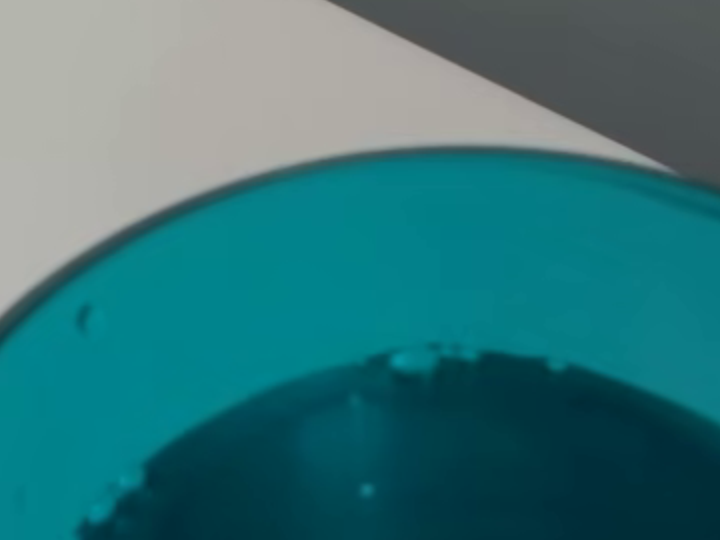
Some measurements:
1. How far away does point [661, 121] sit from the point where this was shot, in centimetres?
41.7 centimetres.
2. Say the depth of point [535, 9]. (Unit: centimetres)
43.0 centimetres.
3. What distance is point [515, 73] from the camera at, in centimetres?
45.3 centimetres.
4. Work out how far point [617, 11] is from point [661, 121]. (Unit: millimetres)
40 millimetres.
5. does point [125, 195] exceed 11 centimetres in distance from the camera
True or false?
True.
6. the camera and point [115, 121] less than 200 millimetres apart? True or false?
False.
